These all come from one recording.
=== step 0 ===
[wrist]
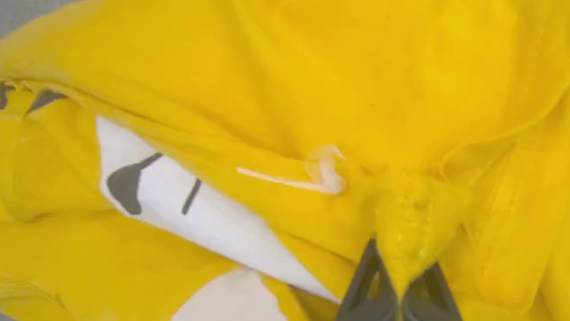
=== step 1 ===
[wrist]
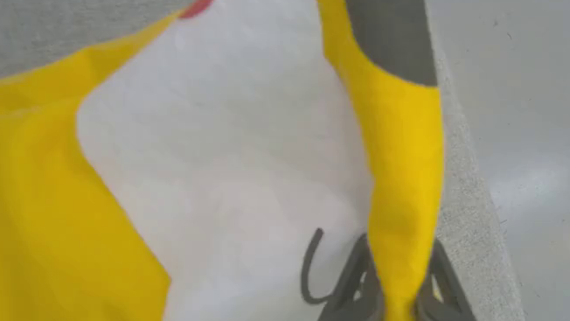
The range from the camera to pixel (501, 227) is 10.8 inches.
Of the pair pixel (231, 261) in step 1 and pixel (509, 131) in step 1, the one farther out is pixel (509, 131) in step 1.
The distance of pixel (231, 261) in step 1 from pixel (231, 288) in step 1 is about 0.3 inches.
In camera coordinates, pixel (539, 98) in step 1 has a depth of 12.8 inches.
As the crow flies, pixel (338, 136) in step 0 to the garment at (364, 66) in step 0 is 0.9 inches.
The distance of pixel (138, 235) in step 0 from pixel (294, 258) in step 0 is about 3.0 inches.
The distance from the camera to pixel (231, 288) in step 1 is 4.6 inches.
